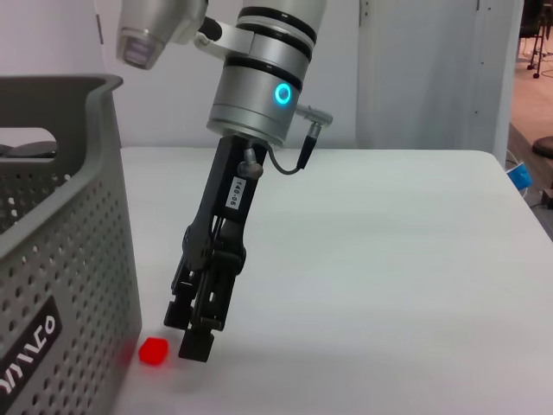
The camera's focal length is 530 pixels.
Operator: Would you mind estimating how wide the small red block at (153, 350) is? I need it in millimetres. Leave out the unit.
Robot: 21
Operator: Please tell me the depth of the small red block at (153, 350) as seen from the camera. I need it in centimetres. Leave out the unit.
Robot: 37.8
